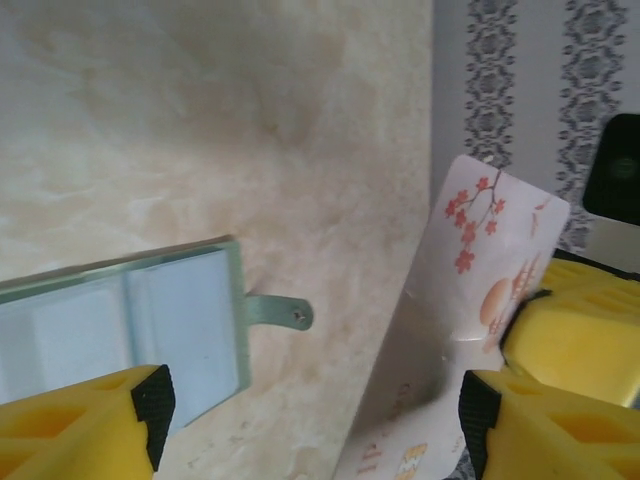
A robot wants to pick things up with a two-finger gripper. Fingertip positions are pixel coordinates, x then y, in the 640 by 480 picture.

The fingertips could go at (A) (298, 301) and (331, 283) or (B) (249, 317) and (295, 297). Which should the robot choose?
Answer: B

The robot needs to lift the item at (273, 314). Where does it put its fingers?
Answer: [[273, 282], [273, 338]]

